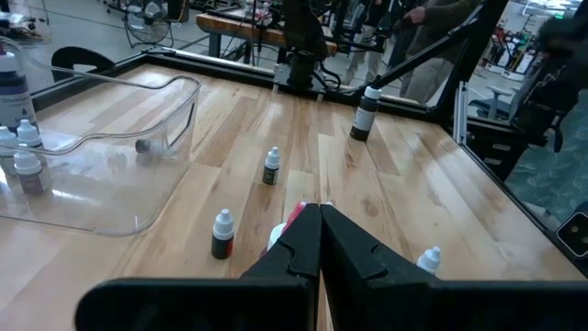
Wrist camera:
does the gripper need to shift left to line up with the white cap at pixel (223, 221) yes
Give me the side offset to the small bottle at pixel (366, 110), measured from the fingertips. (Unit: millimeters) Best guess: 112 millimeters right.
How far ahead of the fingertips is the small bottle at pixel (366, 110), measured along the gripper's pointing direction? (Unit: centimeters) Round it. It's 43 centimeters.
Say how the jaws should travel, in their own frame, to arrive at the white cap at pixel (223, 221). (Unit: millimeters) Move the gripper 71 millimeters left, 71 millimeters down and 122 millimeters forward.
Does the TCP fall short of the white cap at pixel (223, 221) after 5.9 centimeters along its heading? yes
